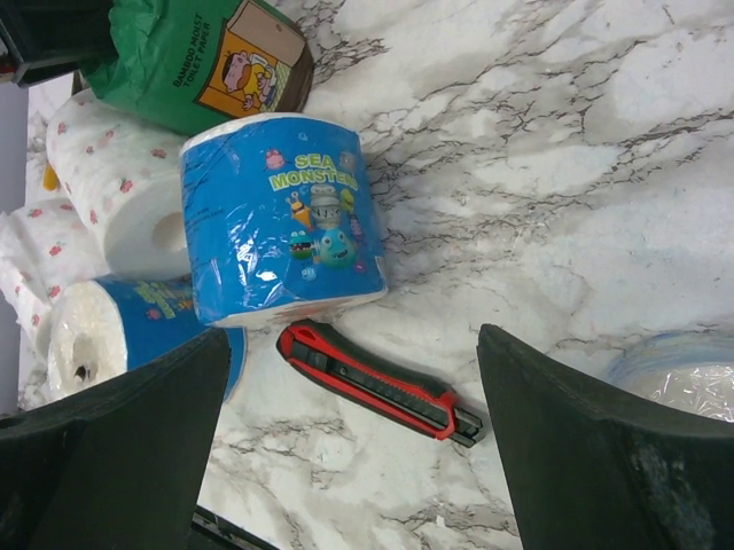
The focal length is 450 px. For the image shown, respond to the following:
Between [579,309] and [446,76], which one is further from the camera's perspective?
[446,76]

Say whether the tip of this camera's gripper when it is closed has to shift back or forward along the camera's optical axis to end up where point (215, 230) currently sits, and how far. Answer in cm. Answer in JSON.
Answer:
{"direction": "forward", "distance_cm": 8.3}

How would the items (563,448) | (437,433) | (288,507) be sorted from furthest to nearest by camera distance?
(288,507) > (437,433) > (563,448)

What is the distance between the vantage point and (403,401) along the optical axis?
281 mm

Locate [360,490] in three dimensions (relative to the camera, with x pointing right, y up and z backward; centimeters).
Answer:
(-0.7, -15.0, -31.4)

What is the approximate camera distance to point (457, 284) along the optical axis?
0.907ft

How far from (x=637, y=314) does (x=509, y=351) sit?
149 mm

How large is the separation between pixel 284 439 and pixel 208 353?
24.6cm

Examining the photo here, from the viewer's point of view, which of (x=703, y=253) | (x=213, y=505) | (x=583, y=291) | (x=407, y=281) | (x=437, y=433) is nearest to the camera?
(x=703, y=253)

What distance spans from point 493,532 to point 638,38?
0.925ft

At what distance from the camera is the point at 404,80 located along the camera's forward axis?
0.970 ft

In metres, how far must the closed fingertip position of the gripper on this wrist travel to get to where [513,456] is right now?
0.061

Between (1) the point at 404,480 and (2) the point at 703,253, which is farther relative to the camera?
(1) the point at 404,480

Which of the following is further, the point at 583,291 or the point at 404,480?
the point at 404,480

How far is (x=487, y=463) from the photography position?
26.6 centimetres

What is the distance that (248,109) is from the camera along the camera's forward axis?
305 millimetres

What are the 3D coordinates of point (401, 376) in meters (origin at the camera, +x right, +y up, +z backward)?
(0.020, -0.062, -0.283)

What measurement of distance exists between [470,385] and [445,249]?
8.4 centimetres

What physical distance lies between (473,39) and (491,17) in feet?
0.050

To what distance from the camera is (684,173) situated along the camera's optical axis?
0.215 meters

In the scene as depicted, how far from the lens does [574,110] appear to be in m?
0.241

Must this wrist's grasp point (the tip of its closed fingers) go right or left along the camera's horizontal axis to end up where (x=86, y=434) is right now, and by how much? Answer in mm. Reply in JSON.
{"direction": "left", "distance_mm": 41}

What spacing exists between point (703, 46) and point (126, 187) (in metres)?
0.331

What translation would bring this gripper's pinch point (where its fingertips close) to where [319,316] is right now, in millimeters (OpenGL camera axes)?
(-28, -7, -155)

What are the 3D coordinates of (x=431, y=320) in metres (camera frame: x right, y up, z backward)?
(0.039, -0.027, -0.285)

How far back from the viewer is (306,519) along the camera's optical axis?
0.339 metres

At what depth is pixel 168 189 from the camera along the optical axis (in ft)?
0.996
